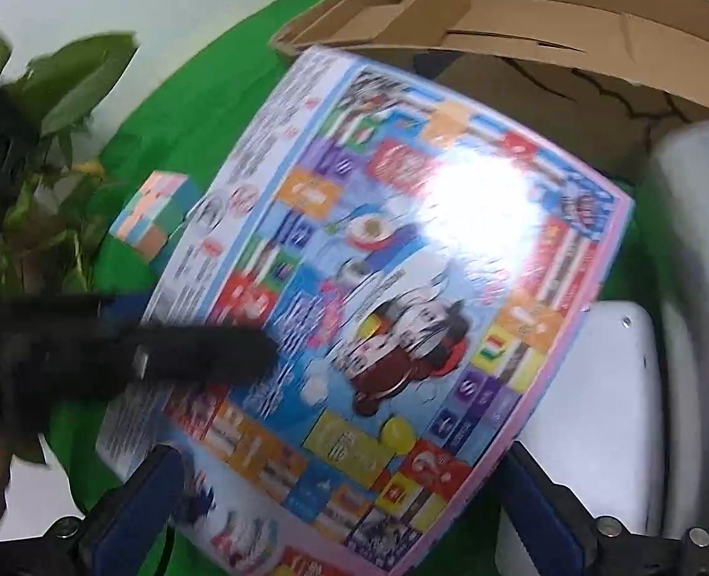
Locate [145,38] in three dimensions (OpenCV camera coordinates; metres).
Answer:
(-0.424, -0.553, 0.587)

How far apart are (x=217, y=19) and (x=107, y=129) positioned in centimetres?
37.7

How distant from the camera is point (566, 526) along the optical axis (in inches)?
2.65

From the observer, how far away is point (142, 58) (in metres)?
0.60

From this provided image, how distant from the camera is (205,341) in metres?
0.12

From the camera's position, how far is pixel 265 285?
0.13 m

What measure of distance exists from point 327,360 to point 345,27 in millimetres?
387

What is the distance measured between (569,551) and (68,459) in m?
0.39

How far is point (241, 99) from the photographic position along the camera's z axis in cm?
45.7

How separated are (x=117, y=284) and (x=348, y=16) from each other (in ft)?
1.25

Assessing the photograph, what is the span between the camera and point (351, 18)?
355 mm

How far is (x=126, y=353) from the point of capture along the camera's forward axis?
4.04 inches

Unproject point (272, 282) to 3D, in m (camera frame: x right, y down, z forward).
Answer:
(-0.029, -0.002, 0.134)

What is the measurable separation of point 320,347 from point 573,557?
0.327 ft

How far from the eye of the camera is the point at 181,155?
431 mm

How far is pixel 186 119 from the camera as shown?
19.22 inches

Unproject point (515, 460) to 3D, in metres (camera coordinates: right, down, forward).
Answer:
(0.052, 0.053, 0.104)
